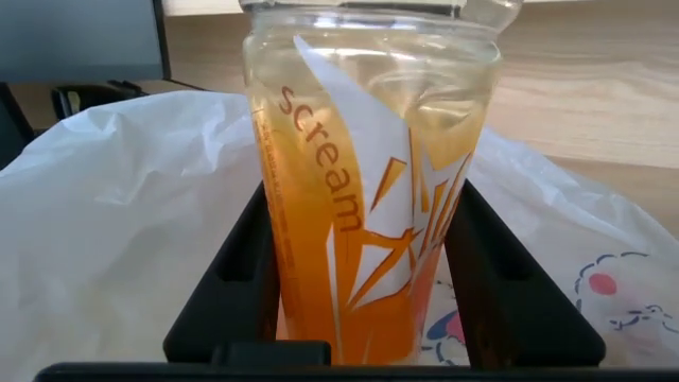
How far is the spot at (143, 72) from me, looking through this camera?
Approximately 35.8 cm
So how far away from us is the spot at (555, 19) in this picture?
Approximately 32.8 cm
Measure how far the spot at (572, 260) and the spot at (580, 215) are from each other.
Approximately 2.4 cm
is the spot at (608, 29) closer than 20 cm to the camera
No
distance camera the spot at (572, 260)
Approximately 18.0 cm
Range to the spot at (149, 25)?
Approximately 34.3 cm
